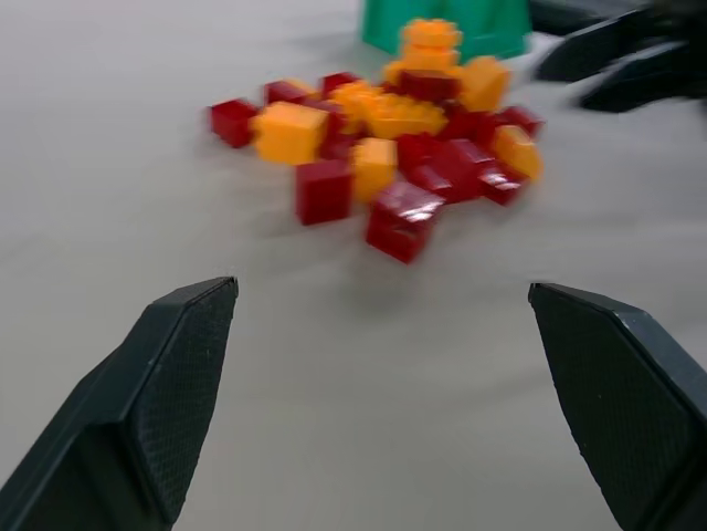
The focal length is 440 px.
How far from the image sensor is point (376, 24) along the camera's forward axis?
513 millimetres

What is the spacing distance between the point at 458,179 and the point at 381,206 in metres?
0.077

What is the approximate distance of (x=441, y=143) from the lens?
31.4cm

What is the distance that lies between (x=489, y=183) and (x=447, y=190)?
37mm

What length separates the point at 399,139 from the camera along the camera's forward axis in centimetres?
31.6

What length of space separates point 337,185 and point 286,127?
2.77 inches

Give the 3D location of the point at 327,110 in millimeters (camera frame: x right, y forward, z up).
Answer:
(-19, 320, 115)

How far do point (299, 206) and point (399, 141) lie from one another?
100mm

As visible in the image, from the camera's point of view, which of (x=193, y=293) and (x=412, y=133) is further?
(x=412, y=133)

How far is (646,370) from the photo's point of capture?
0.213ft

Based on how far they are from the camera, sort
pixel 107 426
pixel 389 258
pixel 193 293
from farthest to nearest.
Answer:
pixel 389 258
pixel 193 293
pixel 107 426

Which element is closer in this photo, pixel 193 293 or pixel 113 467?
pixel 113 467

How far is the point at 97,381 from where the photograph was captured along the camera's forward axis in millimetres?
62

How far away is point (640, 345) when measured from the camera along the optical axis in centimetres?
6.8

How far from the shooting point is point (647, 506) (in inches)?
2.50

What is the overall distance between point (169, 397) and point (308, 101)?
0.301m

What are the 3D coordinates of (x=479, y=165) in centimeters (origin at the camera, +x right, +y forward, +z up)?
(8.5, 29.3, 6.8)

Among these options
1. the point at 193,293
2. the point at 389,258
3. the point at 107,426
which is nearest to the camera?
the point at 107,426

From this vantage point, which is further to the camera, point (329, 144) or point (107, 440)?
point (329, 144)

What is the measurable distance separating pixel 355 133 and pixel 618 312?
279mm

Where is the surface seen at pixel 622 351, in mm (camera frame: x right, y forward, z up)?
(44, 70, -14)

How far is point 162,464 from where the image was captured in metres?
0.065

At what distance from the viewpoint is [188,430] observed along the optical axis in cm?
7.3
